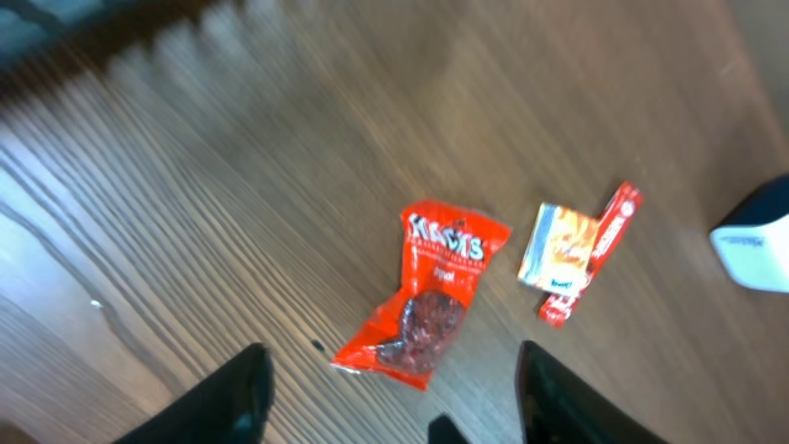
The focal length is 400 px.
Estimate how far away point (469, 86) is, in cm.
34.8
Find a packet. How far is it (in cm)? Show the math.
Pixel: (398, 345)
Edge pixels: (386, 372), (462, 208)
Size in the image = √((462 - 386)² + (372 - 208)²) = 181 px
True size ≈ 14.1 cm
Distance = focal length × true size / size in the image = 400 × 14.1 / 181 = 31.2 cm
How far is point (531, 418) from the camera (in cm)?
8.4
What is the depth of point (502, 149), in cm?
36.2
